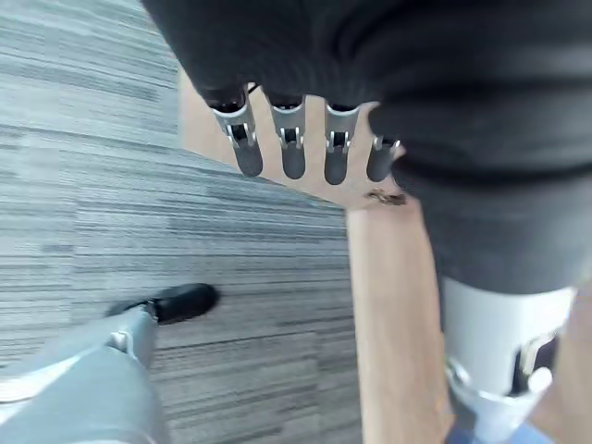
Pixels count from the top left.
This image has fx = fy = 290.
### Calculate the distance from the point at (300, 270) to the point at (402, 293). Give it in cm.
23.0

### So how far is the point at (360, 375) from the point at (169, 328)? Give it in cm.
48.4

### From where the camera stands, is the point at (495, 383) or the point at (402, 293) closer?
point at (495, 383)

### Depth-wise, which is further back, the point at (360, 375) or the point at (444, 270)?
point at (360, 375)

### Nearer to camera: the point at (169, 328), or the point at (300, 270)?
point at (169, 328)

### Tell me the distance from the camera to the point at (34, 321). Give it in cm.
48.5

